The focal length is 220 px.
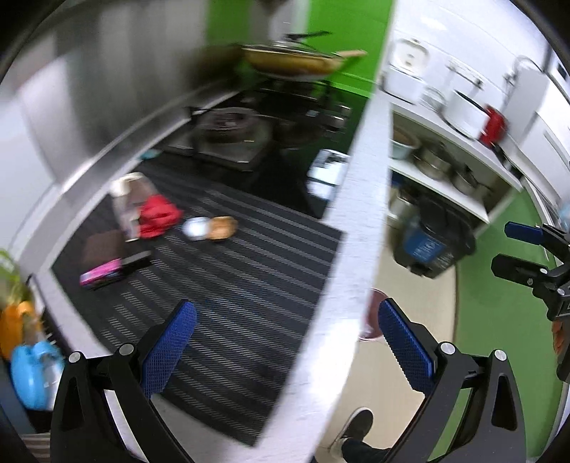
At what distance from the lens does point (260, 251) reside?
279mm

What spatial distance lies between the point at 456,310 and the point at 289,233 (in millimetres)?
1373

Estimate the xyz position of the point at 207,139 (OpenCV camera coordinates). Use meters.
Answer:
(-0.164, -0.210, 0.396)

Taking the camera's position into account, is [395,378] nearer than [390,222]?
Yes

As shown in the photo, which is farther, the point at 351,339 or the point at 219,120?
the point at 219,120

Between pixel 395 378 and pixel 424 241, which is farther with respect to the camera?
pixel 424 241

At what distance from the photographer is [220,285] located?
0.817ft

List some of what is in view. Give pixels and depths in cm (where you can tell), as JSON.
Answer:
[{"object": "clear plastic bottle", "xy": [127, 206]}, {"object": "pink packet", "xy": [101, 276], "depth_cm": 20.9}, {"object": "black striped mat", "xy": [232, 285], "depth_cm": 25.1}, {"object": "gas stove", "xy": [232, 131], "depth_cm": 37.2}, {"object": "lidded pan", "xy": [292, 60], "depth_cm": 44.2}, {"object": "red crumpled wrapper", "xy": [158, 213], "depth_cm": 25.3}]

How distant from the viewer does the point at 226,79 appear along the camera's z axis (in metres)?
0.550

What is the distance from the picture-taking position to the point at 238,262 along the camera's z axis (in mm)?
268

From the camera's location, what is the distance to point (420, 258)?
1.081m

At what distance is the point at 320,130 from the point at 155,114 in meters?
0.403

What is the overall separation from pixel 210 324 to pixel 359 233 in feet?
0.776

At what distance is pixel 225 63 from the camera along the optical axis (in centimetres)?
50.6

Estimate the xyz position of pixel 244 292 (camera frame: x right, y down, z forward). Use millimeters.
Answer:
(-49, 60, 247)

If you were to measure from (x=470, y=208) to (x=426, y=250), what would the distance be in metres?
0.427

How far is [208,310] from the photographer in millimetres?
230

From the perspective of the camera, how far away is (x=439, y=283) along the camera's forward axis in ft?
3.764
